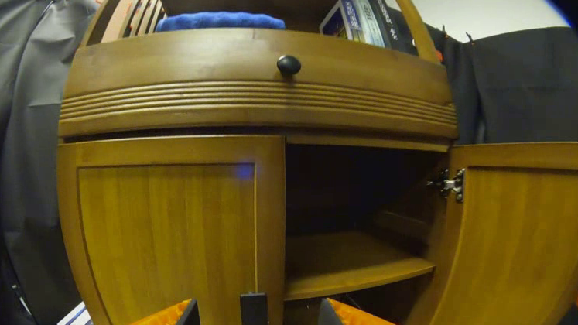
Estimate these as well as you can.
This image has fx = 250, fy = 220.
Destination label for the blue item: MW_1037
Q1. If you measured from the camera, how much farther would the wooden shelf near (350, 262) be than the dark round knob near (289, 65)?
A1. 12.9 centimetres

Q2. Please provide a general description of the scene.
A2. A wooden cabinet stands in front of dark fabric, with its right door open to reveal an interior shelf and its left door closed. A drawer sits above the doors, and a blue, soft-looking item and several books rest on the level above it. Orange and black gripper parts are visible along the bottom edge.

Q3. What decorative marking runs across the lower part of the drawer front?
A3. Parallel horizontal grooves

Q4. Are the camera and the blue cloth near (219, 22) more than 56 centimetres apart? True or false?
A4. false

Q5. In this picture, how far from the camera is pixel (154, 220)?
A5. 22.0 centimetres

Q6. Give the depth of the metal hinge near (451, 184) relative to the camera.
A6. 30.1 centimetres

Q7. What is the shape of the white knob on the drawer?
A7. The knob on the drawer is not white; it is dark and round.

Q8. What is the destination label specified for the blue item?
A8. MW_1037

